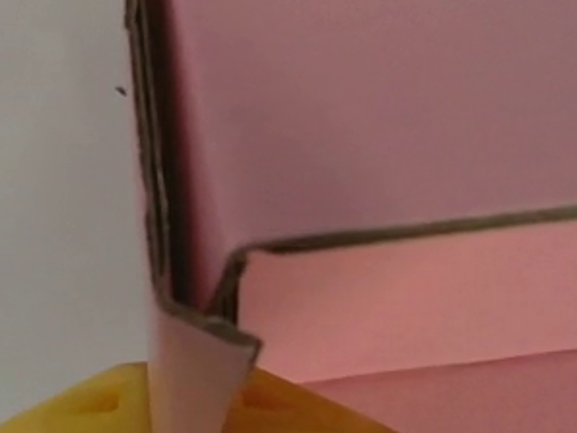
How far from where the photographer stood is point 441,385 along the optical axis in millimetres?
123

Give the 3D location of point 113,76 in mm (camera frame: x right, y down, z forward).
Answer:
(-53, -42, 224)

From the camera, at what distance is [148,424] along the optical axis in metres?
0.076

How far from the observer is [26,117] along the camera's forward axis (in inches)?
9.10

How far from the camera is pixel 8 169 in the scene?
0.237 meters

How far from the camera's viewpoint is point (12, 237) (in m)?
0.243

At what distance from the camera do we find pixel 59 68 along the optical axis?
0.225 m

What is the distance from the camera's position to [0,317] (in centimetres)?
25.1

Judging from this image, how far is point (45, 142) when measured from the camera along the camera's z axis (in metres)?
0.232

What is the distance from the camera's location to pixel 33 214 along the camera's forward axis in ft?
0.785

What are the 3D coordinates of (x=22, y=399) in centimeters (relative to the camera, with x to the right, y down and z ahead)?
(-9.1, 6.2, 25.8)
